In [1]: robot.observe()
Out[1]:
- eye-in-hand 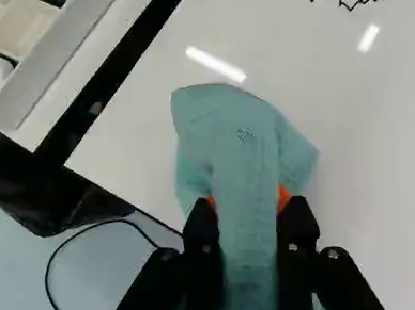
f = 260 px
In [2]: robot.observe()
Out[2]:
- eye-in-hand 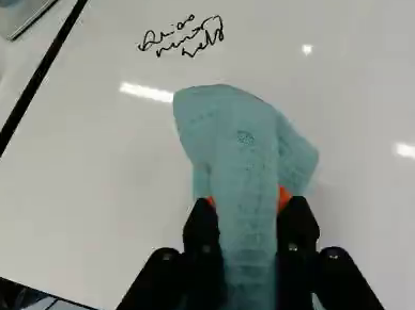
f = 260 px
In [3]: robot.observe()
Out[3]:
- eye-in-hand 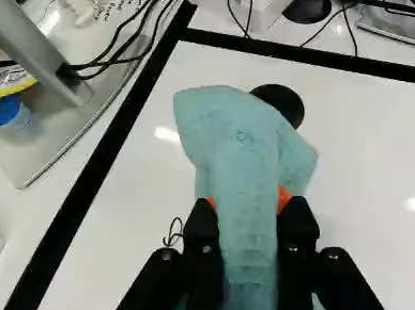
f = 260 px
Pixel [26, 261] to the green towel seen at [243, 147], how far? 15.7 inches.
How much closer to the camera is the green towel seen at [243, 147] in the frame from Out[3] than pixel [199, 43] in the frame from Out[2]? 8.3 inches.
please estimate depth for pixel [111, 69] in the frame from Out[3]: 19.2 inches.
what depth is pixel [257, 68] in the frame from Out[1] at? 10.3 inches.
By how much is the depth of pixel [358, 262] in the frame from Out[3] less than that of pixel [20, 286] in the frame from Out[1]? 33.0 inches.
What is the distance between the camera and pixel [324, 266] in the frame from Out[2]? 4.4 inches.
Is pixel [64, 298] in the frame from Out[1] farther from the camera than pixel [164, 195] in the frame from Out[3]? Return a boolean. True
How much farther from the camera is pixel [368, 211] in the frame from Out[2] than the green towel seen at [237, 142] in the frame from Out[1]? 4.1 inches.
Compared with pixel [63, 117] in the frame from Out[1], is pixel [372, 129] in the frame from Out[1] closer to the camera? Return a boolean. True
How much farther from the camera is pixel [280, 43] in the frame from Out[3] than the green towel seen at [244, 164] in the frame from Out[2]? 10.6 inches.
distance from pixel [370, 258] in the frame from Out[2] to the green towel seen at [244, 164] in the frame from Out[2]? 7.7 inches.
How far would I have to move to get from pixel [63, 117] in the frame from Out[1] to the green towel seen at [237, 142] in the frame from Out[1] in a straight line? 11.6 inches.
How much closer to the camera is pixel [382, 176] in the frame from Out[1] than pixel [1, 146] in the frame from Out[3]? 10.0 inches.
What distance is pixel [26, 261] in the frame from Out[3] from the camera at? 15.4 inches.
